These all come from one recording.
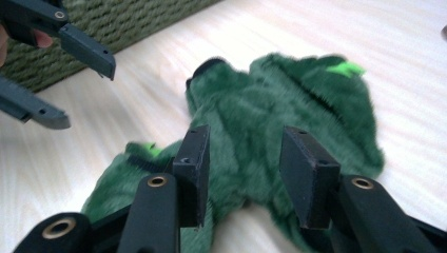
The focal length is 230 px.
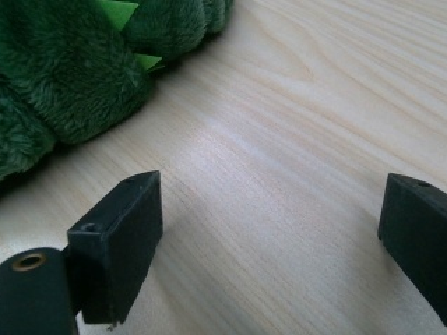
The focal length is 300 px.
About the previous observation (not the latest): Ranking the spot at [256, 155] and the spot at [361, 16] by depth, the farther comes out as the spot at [361, 16].
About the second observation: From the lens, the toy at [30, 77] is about 9.8 centimetres away.
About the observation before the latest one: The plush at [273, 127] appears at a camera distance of 15.6 centimetres.
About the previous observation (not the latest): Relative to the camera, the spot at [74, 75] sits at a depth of 30.2 centimetres.
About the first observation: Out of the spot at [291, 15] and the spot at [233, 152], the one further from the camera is the spot at [291, 15].
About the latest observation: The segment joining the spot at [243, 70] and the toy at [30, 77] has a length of 8.6 centimetres.
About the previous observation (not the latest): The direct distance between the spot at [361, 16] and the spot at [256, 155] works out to 25.8 centimetres.
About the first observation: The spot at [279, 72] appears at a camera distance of 21.6 centimetres.
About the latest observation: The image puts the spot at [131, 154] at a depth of 12.5 centimetres.
